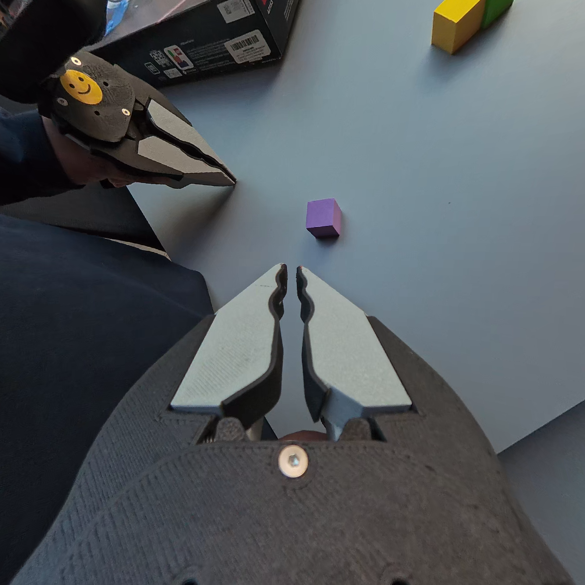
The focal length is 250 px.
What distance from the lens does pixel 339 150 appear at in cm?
24.5

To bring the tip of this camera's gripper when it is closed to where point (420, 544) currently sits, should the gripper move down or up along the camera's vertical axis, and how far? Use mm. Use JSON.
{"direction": "down", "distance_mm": 55}

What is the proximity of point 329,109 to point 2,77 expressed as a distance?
25.5 centimetres

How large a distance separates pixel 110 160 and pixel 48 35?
0.078 m

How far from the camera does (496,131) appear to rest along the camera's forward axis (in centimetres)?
18.9

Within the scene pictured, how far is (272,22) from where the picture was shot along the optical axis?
259mm

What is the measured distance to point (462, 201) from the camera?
7.58 inches

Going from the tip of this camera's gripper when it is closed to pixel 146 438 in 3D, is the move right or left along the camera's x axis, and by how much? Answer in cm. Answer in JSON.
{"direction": "left", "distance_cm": 3.3}

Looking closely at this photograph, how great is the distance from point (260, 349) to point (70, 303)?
15.3 cm

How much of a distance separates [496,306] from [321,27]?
341 millimetres

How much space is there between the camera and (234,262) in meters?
0.282

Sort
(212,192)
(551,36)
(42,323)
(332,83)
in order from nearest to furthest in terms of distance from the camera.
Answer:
(42,323), (551,36), (332,83), (212,192)

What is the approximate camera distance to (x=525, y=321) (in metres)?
0.166

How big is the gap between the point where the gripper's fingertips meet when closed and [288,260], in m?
0.101

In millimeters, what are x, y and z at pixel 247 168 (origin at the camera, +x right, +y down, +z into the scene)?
(-54, -148, 293)

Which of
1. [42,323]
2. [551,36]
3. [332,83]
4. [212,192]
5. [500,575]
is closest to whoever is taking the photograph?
[500,575]

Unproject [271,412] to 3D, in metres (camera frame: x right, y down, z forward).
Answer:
(-0.020, 0.115, 0.235)

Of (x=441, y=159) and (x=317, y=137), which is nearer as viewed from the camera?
(x=441, y=159)

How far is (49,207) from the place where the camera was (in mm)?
433

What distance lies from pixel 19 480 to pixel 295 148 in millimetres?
320

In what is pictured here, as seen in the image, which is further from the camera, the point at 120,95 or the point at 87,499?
the point at 120,95

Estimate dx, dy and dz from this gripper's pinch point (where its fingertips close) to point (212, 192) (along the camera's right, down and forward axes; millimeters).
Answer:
(-102, -113, 160)

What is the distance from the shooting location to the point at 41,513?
122 mm

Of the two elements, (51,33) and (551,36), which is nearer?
(51,33)

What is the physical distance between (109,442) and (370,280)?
0.198 meters

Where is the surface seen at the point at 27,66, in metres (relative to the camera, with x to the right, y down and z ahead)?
(-0.173, -0.148, 0.161)

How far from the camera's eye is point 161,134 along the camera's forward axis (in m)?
0.240
